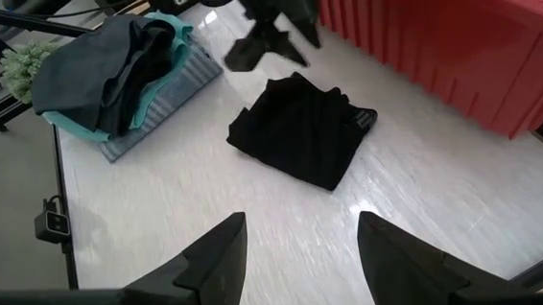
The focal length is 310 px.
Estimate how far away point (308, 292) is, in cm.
41.8
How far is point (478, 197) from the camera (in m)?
0.408
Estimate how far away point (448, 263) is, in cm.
6.9
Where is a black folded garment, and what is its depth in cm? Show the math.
Pixel: (299, 129)
Opposite edges: (276, 168), (322, 90)
Size in the image = √((322 - 276)² + (168 - 90)²) = 91 px
Real size ≈ 14.9 cm
Distance from the camera = focal length × real size / size in the image = 310 × 14.9 / 91 = 50.8 cm
